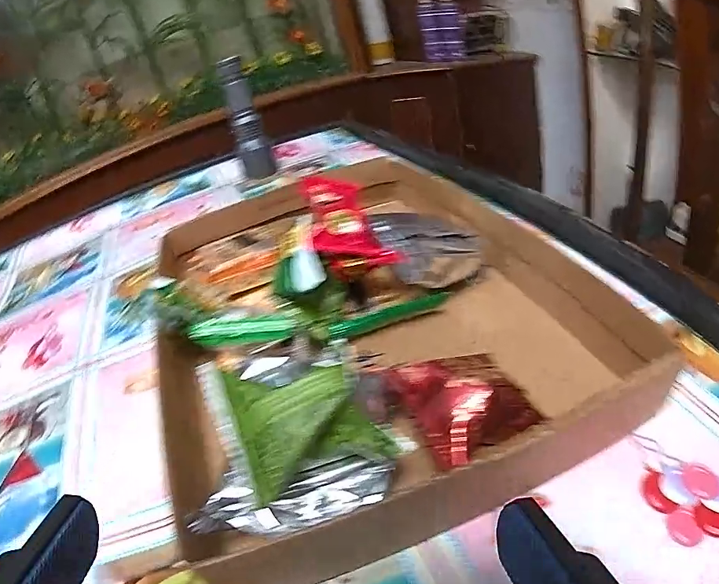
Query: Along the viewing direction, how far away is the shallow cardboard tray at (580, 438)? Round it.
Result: 16 centimeters
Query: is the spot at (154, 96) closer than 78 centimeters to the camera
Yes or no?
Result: no
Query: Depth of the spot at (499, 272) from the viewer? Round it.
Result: 30 centimeters
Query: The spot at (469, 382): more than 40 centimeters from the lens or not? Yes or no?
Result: no
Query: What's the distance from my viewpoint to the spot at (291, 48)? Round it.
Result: 134 centimeters
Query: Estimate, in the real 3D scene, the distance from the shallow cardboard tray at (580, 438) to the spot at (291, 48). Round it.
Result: 145 centimeters
